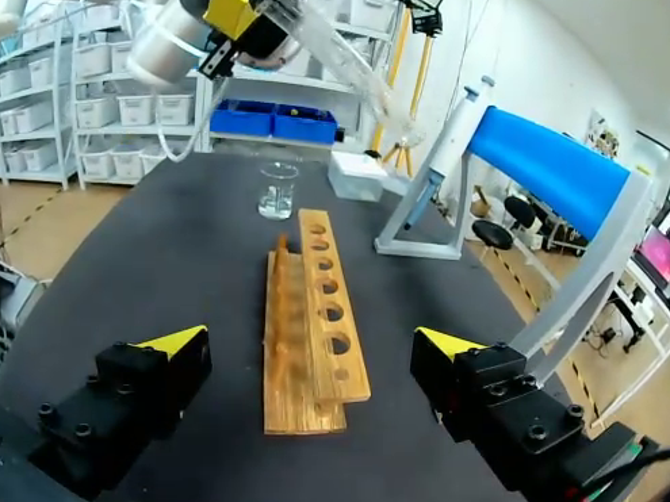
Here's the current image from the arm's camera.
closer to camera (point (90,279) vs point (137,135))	point (90,279)
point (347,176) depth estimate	57 cm
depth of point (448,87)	213 cm
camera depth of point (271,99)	206 cm
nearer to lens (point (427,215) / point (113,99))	point (427,215)
